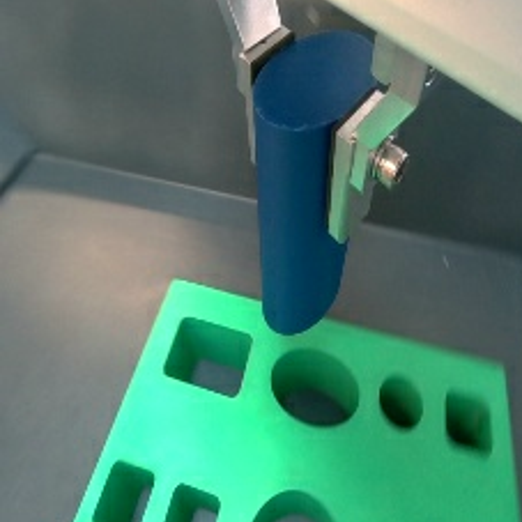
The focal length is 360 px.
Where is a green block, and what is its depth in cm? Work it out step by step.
Pixel: (412, 449)
Edge pixels: (118, 415), (507, 415)
Size in pixels = 507 - 118 = 389 px
True size ≈ 23.7 cm
Depth = focal length * true size / size in pixels = 360 * 23.7 / 389 = 21.9 cm
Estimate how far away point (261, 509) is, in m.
0.20
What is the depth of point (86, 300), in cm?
31.9
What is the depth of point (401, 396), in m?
0.24
